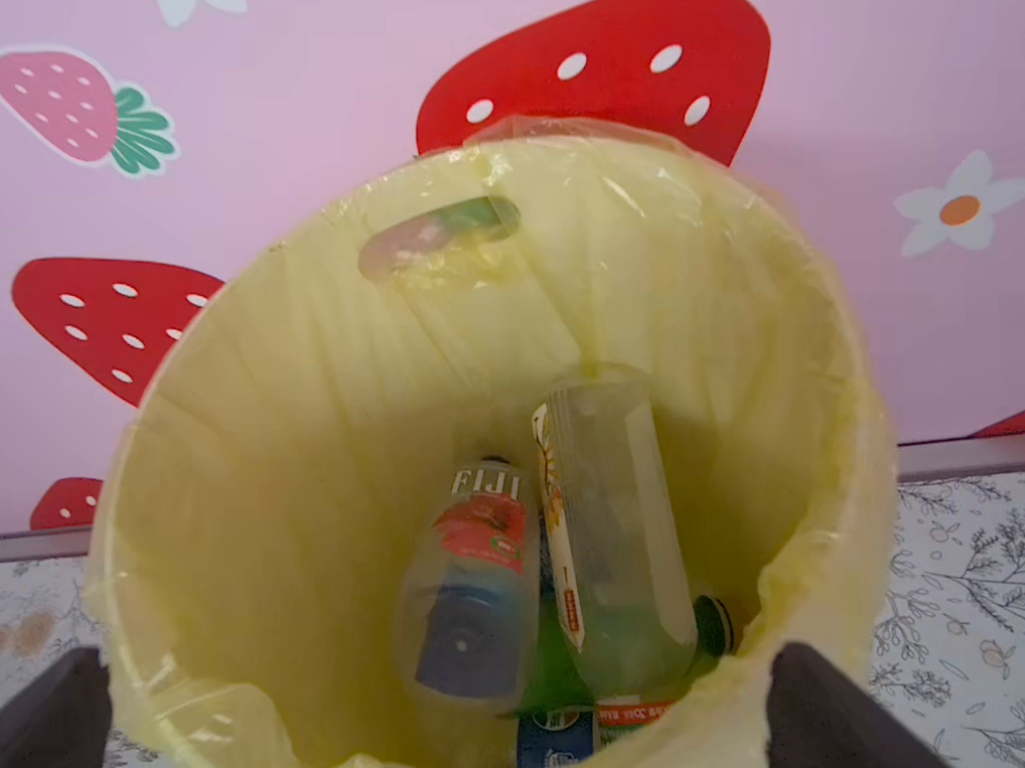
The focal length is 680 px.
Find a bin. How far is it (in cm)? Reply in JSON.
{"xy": [216, 446], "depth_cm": 30.7}
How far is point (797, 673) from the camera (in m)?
0.088
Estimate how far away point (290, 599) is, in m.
0.338
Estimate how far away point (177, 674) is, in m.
0.189
